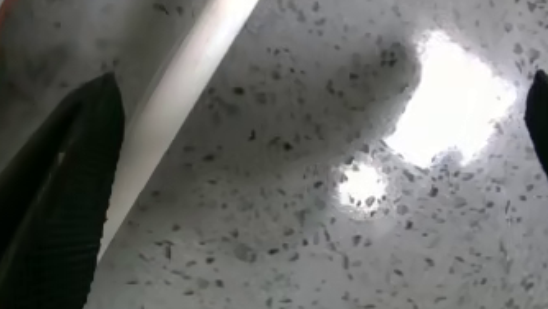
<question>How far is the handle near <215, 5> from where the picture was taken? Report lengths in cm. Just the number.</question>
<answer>11.0</answer>
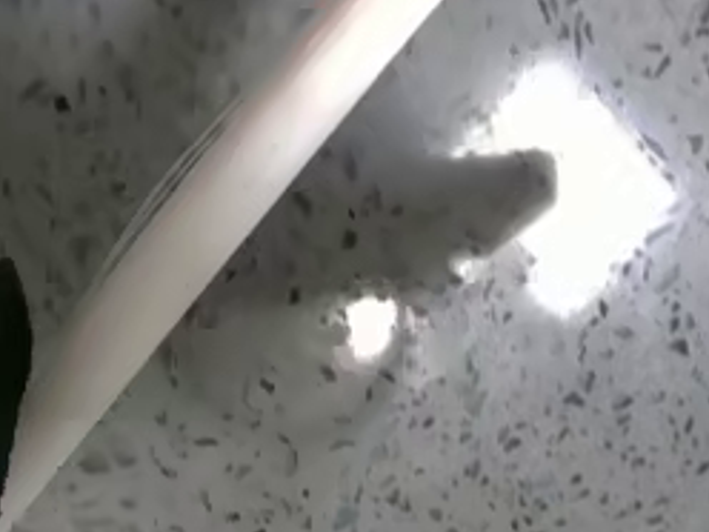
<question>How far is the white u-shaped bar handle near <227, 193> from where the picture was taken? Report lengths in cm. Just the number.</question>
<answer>11.1</answer>
